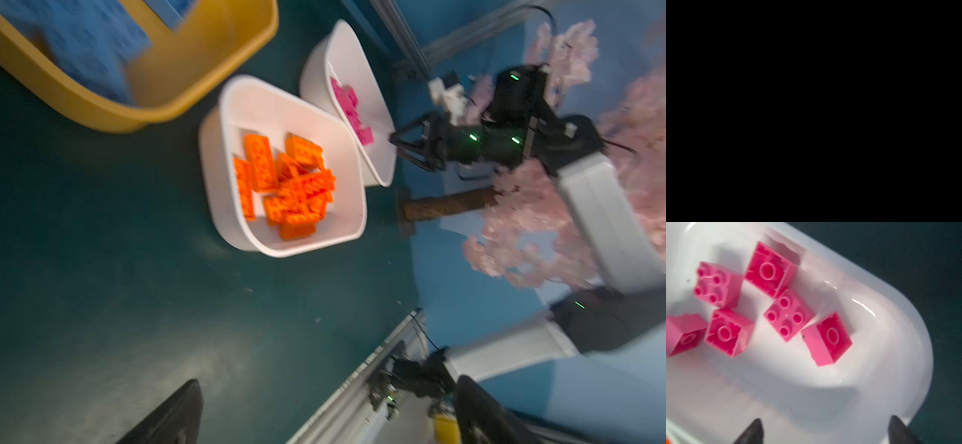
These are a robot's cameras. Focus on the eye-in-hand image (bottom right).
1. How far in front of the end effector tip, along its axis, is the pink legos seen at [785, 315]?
Approx. 7.0 cm.
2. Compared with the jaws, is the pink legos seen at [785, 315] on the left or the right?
Left, no doubt.
